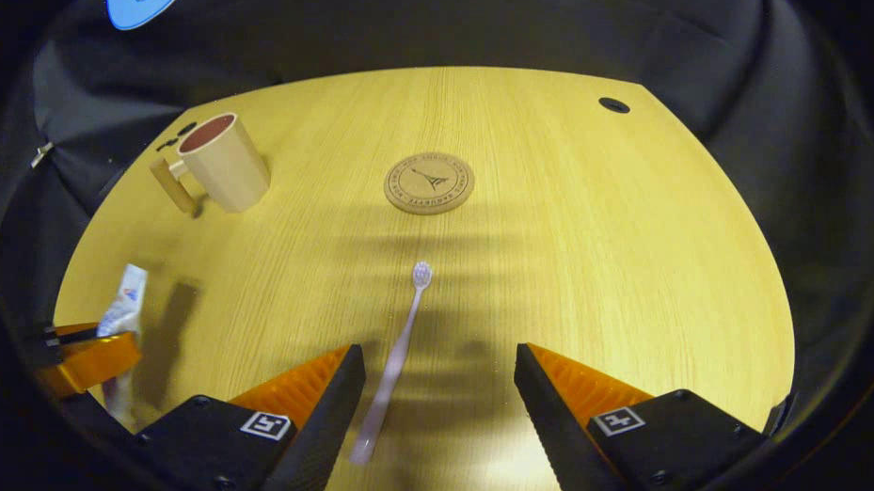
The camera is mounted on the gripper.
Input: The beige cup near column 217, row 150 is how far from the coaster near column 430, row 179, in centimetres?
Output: 21.7 cm
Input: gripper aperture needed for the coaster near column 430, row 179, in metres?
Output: 0.089 m
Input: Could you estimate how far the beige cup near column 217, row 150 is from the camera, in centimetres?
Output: 22.8 cm
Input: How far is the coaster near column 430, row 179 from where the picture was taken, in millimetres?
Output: 307 mm
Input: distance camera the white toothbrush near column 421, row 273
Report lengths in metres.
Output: 0.239 m
